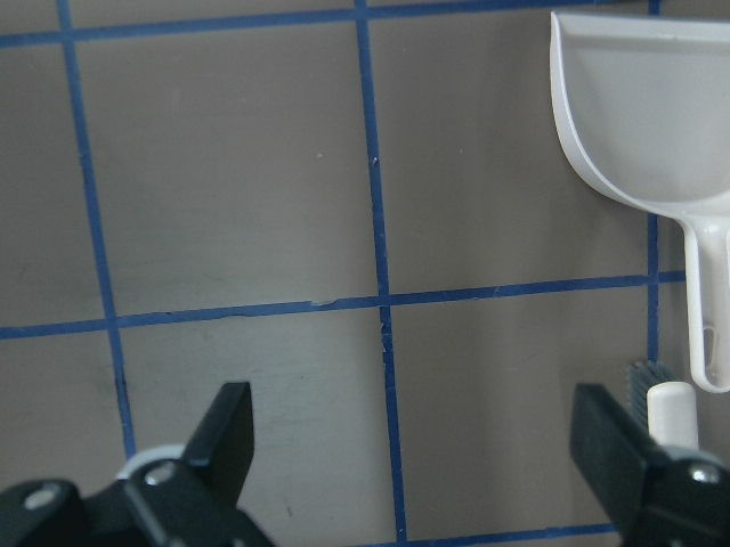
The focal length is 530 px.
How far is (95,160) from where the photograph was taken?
41.7 cm

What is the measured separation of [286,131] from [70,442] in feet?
1.036

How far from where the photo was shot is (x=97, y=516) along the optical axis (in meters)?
0.099

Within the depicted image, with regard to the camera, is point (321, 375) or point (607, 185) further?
point (321, 375)

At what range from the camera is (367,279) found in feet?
1.435

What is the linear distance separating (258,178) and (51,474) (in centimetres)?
30.8

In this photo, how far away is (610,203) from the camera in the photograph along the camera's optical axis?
43.7 centimetres

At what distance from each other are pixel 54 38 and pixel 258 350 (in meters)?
0.290

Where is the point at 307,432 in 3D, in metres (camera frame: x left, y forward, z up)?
(0.057, 0.453, -0.137)

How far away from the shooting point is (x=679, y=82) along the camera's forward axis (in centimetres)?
42.2

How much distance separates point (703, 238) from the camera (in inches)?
16.80

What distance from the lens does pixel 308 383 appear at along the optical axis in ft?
1.465

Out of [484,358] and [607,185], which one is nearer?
[607,185]

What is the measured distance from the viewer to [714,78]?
0.425m

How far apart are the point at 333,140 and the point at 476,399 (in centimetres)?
24.6

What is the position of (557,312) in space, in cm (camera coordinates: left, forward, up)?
(-15.3, 44.8, -3.5)

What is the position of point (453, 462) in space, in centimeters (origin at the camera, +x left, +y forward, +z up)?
(-6.8, 46.4, -16.6)

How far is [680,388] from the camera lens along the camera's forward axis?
414 mm

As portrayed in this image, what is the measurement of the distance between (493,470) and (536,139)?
11.16 inches

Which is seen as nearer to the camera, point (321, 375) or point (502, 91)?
point (502, 91)

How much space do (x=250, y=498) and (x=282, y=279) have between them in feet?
0.641
